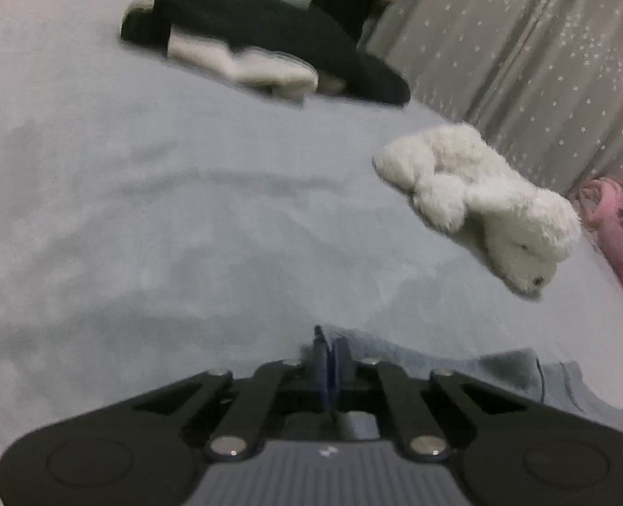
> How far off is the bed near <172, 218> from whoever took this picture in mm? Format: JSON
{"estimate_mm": 195}
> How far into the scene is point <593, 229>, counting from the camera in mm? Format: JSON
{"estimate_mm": 1247}
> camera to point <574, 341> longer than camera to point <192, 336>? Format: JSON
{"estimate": true}
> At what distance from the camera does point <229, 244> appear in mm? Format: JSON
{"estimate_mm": 199}
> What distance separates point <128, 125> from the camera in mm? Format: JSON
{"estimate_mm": 255}
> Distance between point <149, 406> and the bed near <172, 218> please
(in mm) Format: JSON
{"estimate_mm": 140}
